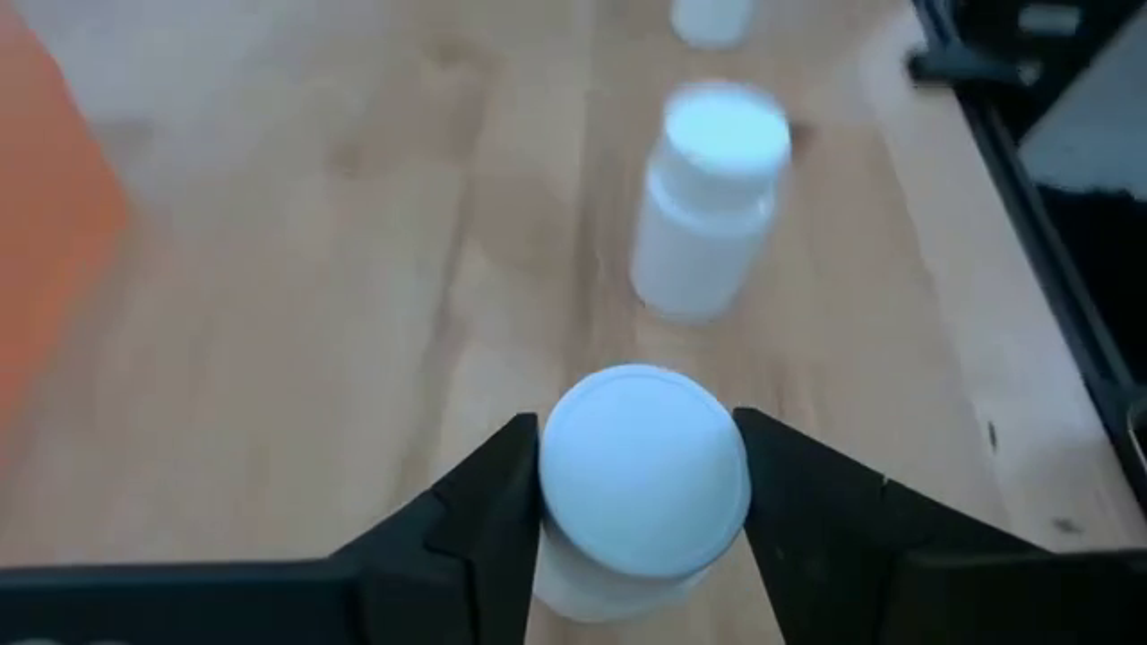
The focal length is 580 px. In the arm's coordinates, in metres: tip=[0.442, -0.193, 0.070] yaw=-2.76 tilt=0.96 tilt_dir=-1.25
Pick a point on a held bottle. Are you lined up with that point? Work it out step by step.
Held bottle: at (640, 470)
Spot straight below the gripper: (631, 428)
Error right in the image ≈ 0.000 m
Error up in the image ≈ -0.011 m
Image right, in the arm's axes = (cos(yaw), sin(yaw)) = (cos(-2.76), sin(-2.76)) = (-0.928, -0.372)
Image up, in the arm's axes = (-sin(yaw), cos(yaw)) = (0.372, -0.928)
Move = error right × image right + error up × image up = 0.000 × (-0.928, -0.372) + (-0.011) × (0.372, -0.928) = (-0.004, 0.010) m
Goal = tip + move = (0.442, -0.193) + (-0.004, 0.010) = (0.438, -0.183) m
Length of the move = √((-0.004)² + 0.010²) = 0.011 m
Lined up (within 0.02 m)? 0.011 < 0.02, so yes
